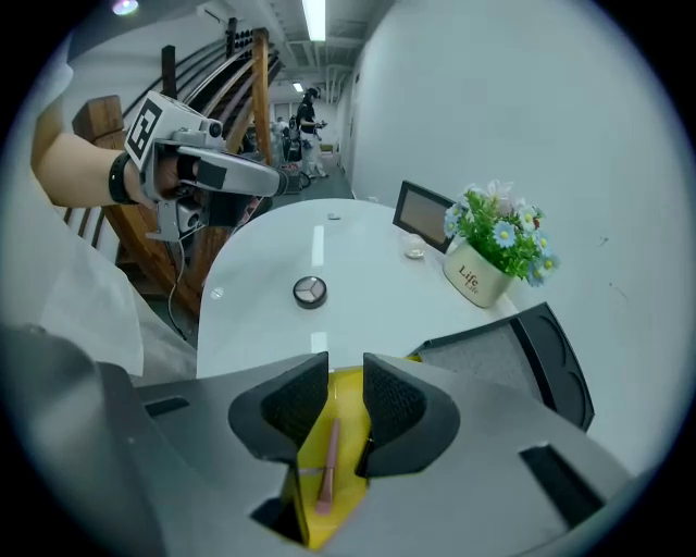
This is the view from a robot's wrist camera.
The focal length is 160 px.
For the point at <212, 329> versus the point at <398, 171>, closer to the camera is the point at <212, 329>.
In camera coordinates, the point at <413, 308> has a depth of 24.1 centimetres.
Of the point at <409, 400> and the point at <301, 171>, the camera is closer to the point at <409, 400>.
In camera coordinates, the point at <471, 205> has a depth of 20.9 centimetres.
